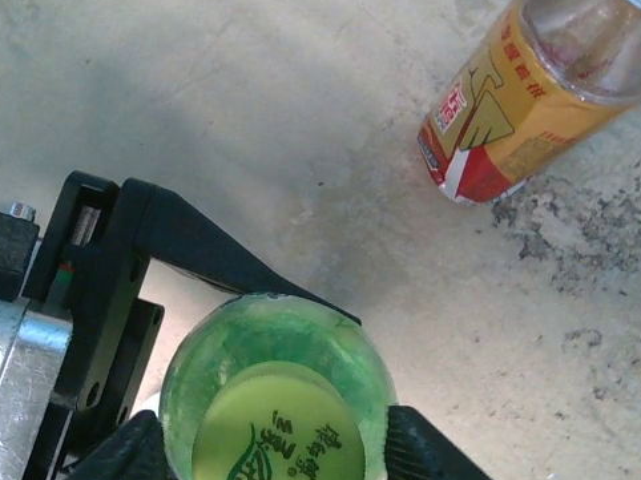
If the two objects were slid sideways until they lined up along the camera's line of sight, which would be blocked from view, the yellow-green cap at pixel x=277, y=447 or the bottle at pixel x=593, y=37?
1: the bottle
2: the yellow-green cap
1
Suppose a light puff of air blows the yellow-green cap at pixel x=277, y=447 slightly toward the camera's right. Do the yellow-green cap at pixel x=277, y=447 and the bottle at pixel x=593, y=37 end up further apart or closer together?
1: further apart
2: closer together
2
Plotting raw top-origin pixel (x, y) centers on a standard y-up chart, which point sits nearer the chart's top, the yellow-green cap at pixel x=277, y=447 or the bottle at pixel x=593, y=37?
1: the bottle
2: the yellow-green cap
2
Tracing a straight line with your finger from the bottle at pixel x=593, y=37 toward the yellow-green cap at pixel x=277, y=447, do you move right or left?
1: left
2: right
1
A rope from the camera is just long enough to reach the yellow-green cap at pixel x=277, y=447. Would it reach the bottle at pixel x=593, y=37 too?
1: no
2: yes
1
